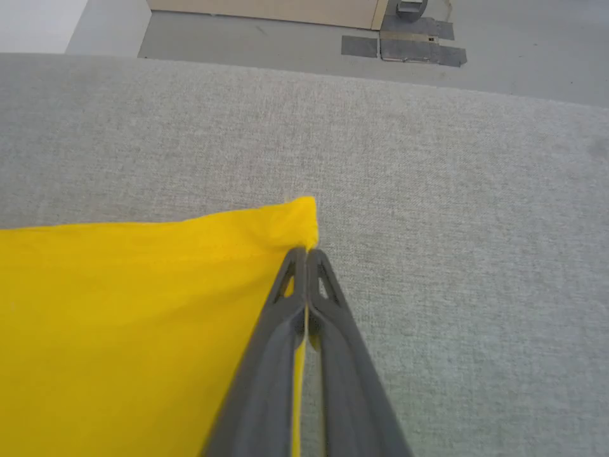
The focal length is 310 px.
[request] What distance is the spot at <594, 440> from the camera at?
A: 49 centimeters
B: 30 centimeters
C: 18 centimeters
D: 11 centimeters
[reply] D: 11 centimeters
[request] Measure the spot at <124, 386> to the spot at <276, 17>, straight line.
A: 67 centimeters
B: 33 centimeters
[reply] A: 67 centimeters
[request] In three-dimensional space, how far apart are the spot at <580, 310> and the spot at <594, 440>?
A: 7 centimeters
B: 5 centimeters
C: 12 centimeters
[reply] B: 5 centimeters
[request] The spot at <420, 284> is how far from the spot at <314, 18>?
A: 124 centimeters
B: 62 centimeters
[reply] B: 62 centimeters
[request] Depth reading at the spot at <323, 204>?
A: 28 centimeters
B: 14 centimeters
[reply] B: 14 centimeters
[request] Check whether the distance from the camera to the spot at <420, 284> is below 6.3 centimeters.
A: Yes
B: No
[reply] B: No
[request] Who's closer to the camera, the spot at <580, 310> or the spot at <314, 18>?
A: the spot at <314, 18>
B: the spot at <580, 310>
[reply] B: the spot at <580, 310>
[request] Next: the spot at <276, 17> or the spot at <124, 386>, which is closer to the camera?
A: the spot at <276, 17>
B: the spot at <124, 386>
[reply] B: the spot at <124, 386>
